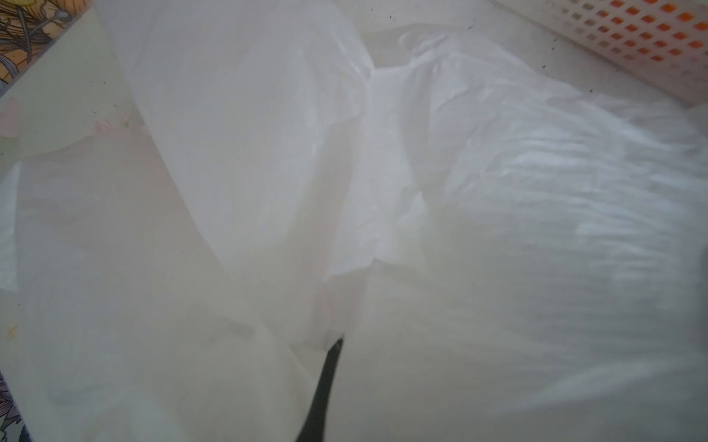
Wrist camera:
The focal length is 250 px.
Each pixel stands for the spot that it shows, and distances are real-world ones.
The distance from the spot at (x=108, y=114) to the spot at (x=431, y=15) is 382 millimetres.
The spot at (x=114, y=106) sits 302 millimetres from the camera.
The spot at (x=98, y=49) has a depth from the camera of 305 millimetres.
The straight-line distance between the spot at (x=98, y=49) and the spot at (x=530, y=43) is 479 millimetres.
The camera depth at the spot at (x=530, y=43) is 221 millimetres.
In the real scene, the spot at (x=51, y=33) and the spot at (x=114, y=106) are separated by 158 millimetres, point to point.
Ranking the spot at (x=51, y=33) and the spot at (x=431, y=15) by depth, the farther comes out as the spot at (x=51, y=33).
